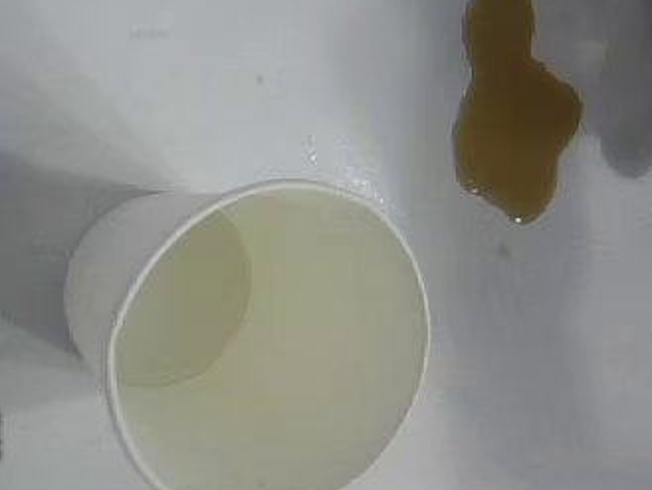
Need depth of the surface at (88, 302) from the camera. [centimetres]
The z-distance from the camera to the surface at (88, 302) is 22.0 centimetres.
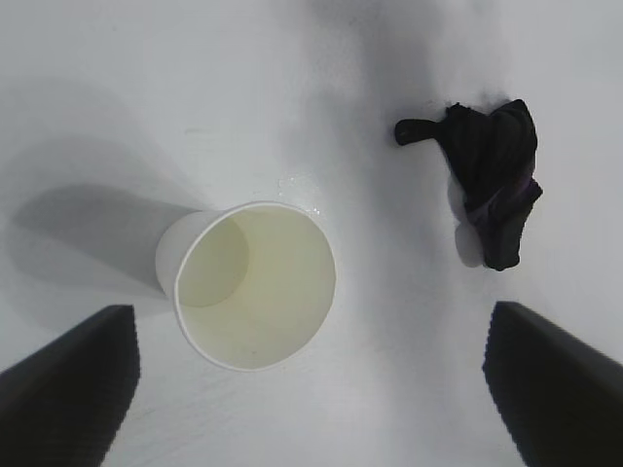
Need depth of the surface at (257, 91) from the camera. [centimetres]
The z-distance from the camera to the surface at (257, 91) is 27.1 centimetres.
